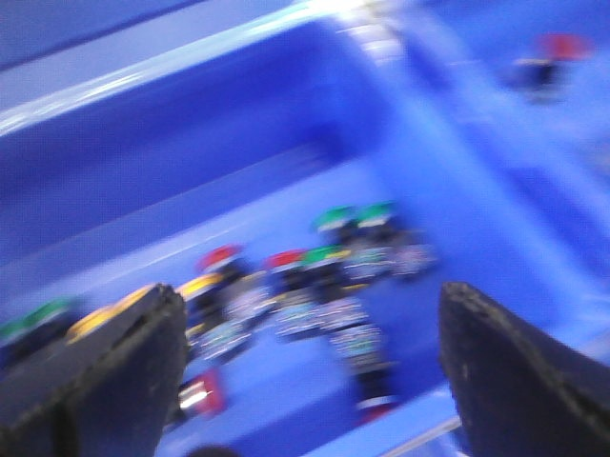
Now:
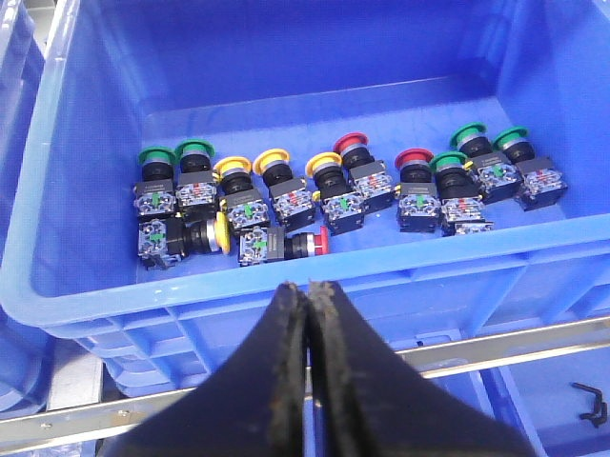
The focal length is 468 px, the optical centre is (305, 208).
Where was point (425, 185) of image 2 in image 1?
[300, 291]
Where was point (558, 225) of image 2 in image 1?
[391, 415]
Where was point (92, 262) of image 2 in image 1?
out of view
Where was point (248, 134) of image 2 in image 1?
[114, 264]
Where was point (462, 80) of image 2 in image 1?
[327, 143]
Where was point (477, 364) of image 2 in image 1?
out of view
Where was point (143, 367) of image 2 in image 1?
out of view
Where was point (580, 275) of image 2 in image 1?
hidden
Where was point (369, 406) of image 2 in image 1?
on the gripper
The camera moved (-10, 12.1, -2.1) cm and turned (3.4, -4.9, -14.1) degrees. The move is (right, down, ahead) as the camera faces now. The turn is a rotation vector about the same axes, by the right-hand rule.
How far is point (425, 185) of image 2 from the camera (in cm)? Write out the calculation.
Match in image 1: (300, 291)
Lens distortion: small
Corrected for the turn = (300, 291) rotated by (-3.4, 4.9, 14.1) degrees = (316, 321)
Shift in y = 321 - 185 = 136 px
Pixels from centre = 321 - 208 = 113 px
Depth = (focal length * move down - pixels from centre * move ahead) / shift = (468 * 12.1 - 113 * (-2.1)) / 136 = (5662.8 - (-237.3)) / 136 = 5900.1 / 136 = 43.4 cm
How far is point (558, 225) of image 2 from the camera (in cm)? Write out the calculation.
Match in image 1: (391, 415)
Lens distortion: small
Corrected for the turn = (391, 415) rotated by (-3.4, 4.9, 14.1) degrees = (377, 473)
Shift in y = 473 - 225 = 248 px
Pixels from centre = 473 - 208 = 265 px
Depth = (focal length * move down - pixels from centre * move ahead) / shift = (468 * 12.1 - 265 * (-2.1)) / 248 = (5662.8 - (-556.5)) / 248 = 6219.3 / 248 = 25.1 cm
